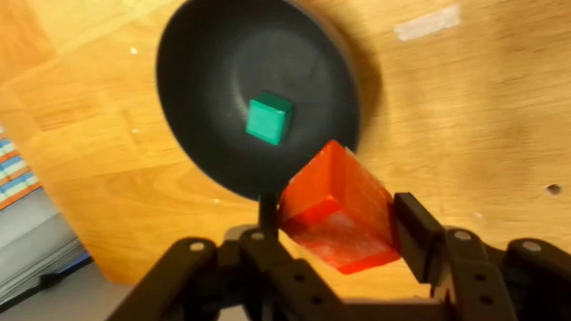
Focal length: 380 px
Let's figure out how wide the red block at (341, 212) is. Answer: The true width of the red block at (341, 212) is 5.1 centimeters.
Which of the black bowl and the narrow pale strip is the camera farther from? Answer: Between the black bowl and the narrow pale strip, the one lying at greater depth is the black bowl.
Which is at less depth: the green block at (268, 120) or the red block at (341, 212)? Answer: Of the red block at (341, 212) and the green block at (268, 120), the one nearer the lens is the red block.
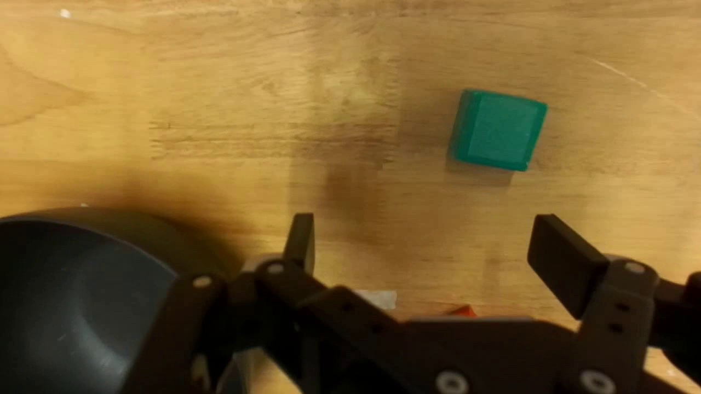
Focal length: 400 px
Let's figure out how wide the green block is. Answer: The true width of the green block is 4.0 centimeters.
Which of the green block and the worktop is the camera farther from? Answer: Between the green block and the worktop, the one lying at greater depth is the worktop.
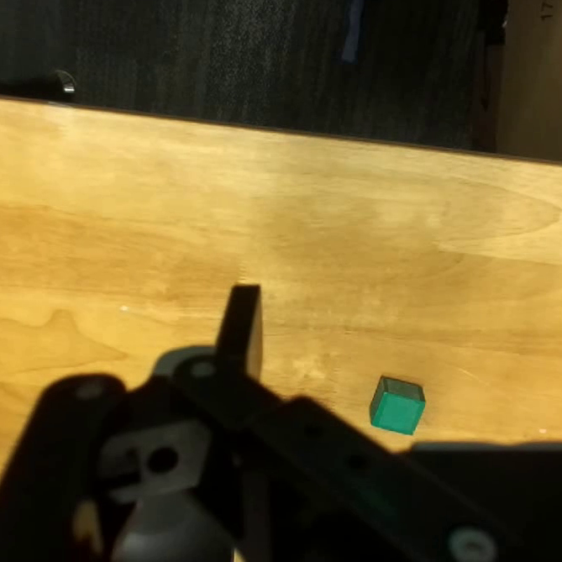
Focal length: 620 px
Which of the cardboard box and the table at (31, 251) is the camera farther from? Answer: Between the cardboard box and the table, the one lying at greater depth is the cardboard box.
